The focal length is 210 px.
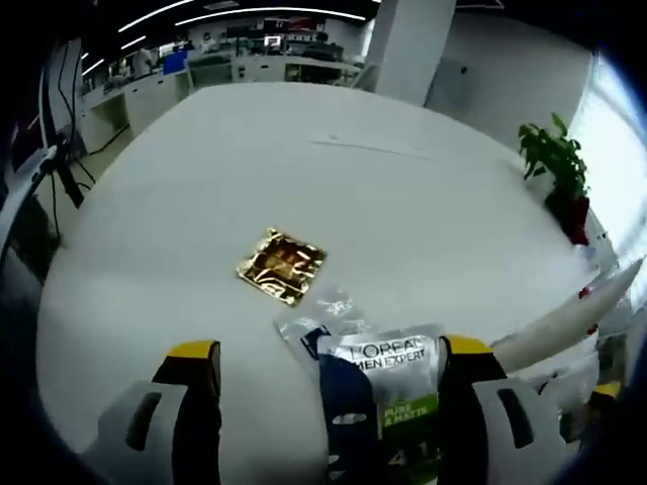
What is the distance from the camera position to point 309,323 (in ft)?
0.532

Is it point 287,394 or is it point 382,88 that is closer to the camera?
point 287,394

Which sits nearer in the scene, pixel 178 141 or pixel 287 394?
pixel 287 394

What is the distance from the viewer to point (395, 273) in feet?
0.674

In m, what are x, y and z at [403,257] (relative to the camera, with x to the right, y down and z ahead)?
(0.081, 0.016, 0.219)

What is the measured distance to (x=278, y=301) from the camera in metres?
0.169

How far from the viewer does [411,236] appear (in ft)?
0.788

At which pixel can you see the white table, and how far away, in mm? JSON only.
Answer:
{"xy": [303, 152], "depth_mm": 321}

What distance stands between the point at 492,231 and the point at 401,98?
2733 mm

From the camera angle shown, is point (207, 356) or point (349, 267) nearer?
point (207, 356)

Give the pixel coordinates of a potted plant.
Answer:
(556, 166)

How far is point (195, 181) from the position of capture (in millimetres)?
244

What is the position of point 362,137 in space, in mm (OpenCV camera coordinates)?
(69, -211, 394)

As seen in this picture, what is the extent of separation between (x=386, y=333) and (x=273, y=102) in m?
0.593

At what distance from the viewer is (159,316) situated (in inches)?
5.35

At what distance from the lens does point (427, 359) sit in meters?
0.149

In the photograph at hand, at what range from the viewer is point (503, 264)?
243 mm

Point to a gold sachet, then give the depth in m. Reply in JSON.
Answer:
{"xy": [281, 265], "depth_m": 0.191}

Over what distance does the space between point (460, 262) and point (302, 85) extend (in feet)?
2.711

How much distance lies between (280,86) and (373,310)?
81.9 cm
